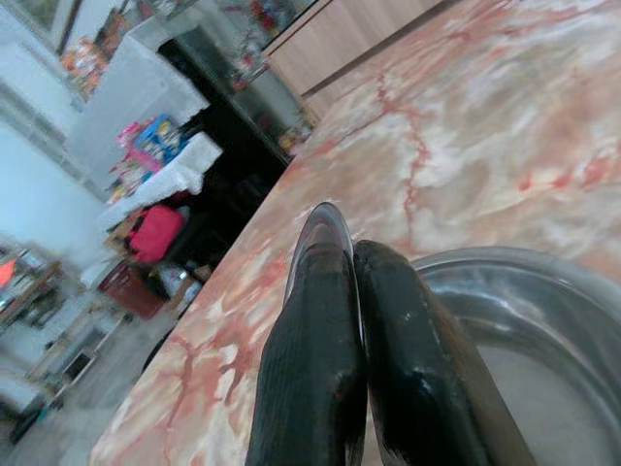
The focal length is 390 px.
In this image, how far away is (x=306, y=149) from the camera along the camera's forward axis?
708 mm

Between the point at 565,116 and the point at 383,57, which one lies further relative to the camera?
the point at 383,57

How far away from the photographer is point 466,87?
443 millimetres

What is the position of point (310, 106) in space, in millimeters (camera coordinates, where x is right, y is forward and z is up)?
(8, 1238, 379)

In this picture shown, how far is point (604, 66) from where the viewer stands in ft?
1.006

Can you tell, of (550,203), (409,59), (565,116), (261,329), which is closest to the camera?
(550,203)

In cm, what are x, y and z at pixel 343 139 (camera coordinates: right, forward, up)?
(5.5, 60.3, 13.4)

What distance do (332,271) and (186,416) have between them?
0.329 meters

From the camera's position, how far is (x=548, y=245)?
0.225m

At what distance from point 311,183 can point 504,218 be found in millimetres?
328

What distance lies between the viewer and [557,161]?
268 millimetres

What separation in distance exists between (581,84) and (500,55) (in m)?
0.157

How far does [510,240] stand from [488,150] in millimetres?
113

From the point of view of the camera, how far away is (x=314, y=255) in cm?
8.3

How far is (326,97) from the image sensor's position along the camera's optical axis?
118.7cm

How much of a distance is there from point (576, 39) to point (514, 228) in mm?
239

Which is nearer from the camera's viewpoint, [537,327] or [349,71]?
[537,327]

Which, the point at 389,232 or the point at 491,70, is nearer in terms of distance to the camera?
the point at 389,232

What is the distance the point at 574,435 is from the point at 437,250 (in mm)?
153

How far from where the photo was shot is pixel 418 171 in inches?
15.00

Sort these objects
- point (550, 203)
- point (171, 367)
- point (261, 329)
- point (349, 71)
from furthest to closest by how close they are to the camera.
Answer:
1. point (349, 71)
2. point (171, 367)
3. point (261, 329)
4. point (550, 203)

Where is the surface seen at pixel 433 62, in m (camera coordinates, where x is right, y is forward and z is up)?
(0.186, 0.581, 0.244)

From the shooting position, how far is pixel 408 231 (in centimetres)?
32.2
